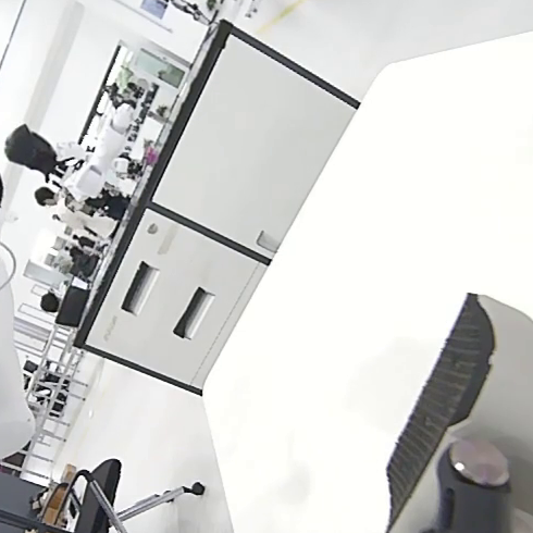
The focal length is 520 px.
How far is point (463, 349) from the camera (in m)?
0.09
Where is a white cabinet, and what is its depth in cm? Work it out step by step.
Pixel: (182, 277)
Opposite edges: (121, 363), (289, 60)
Apparent span = sqrt((289 - 121)^2 + (363 - 60)^2) = 346 px
Actual span: about 71.6 cm
Depth = focal length * actual span / apparent span = 520 * 71.6 / 346 = 107.6 cm
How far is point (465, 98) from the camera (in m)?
0.53
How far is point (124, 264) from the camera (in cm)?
109.1
